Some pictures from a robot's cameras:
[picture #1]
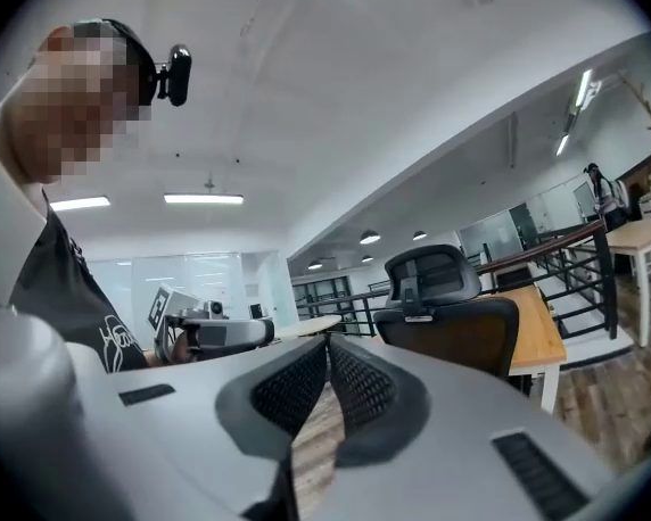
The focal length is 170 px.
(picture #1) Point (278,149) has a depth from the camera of 2.67 m.
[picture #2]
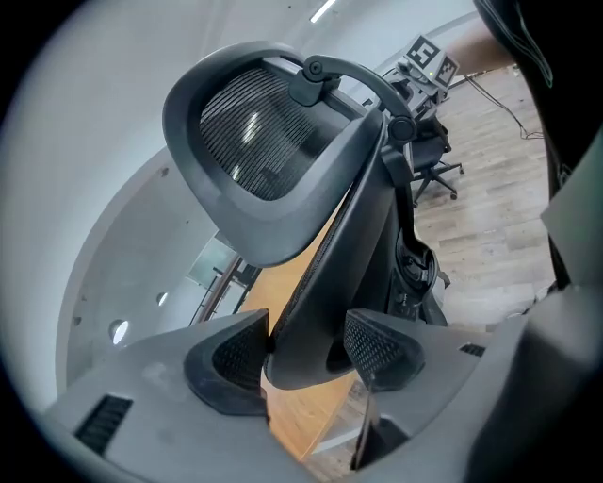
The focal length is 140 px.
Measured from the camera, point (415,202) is 1.21 m away.
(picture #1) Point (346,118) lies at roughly 2.23 m from the camera.
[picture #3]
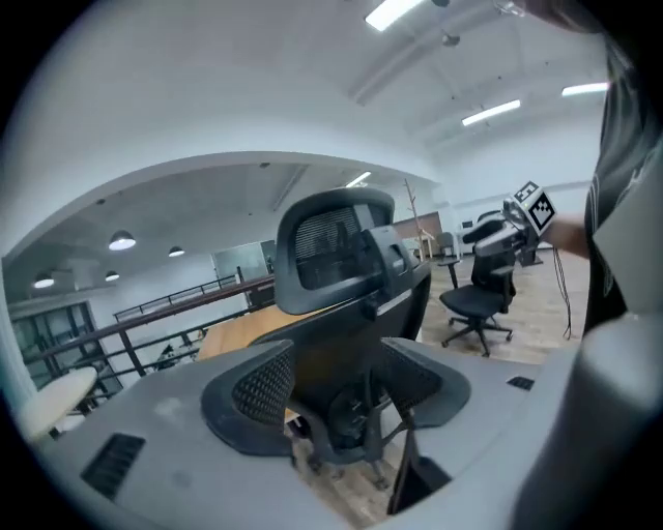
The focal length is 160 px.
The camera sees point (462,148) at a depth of 2.72 m.
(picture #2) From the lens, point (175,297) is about 4.62 m away.
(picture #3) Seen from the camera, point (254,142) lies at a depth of 1.17 m.
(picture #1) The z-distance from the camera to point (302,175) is 3.37 m.
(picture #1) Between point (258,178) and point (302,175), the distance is 0.90 m.
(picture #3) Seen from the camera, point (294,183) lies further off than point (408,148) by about 1.59 m.
